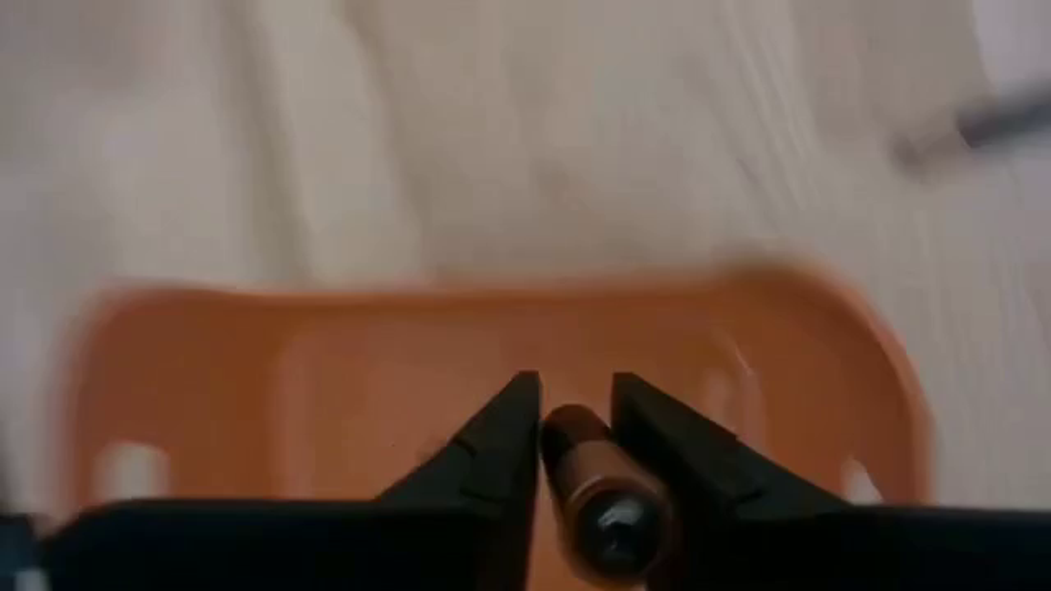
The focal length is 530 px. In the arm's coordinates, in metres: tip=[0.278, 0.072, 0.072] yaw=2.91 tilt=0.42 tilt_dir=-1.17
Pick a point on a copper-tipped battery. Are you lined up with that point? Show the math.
Copper-tipped battery: pixel (611, 498)
Where the gripper would land: (580, 388)
Error right in the picture ~ 0.011 m
Error up in the picture ~ -0.007 m
Picture right, in the arm's axes = (cos(yaw), sin(yaw)) = (cos(2.91), sin(2.91)) = (-0.973, 0.230)
Picture up, in the arm's axes = (-sin(yaw), cos(yaw)) = (-0.230, -0.973)
Move = error right * picture right + error up * picture up = 0.011 * (-0.973, 0.230) + (-0.007) * (-0.230, -0.973) = (-0.009, 0.009) m
New position = tip + move = (0.278, 0.072) + (-0.009, 0.009) = (0.269, 0.081) m
Distance to move = sqrt((-0.009)**2 + 0.009**2) = 0.013 m
Lined up (within 0.02 m)? 0.013 < 0.02, so yes
